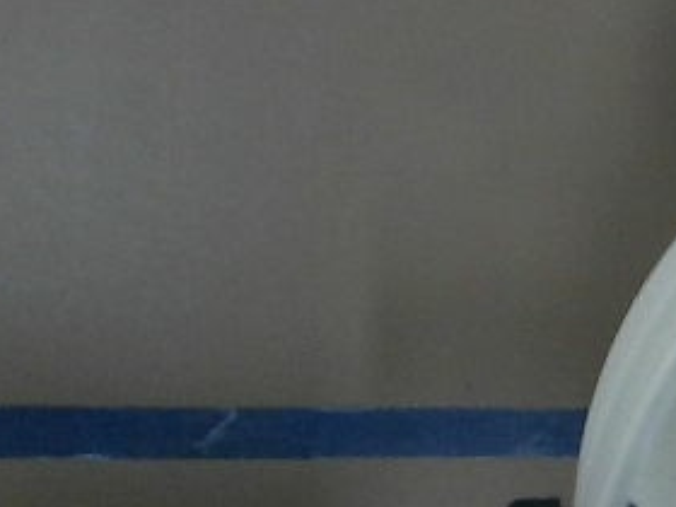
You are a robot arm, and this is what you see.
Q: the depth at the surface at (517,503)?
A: ~16.0 centimeters
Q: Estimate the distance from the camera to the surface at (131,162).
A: ~19.4 centimeters
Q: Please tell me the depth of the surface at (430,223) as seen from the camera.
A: ~19.7 centimeters
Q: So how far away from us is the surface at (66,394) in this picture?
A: ~20.2 centimeters
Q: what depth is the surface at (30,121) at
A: ~19.3 centimeters
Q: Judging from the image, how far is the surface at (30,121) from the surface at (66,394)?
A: ~4.7 centimeters
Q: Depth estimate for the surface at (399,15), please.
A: ~19.0 centimeters
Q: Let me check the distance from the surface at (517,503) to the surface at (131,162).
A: ~8.6 centimeters
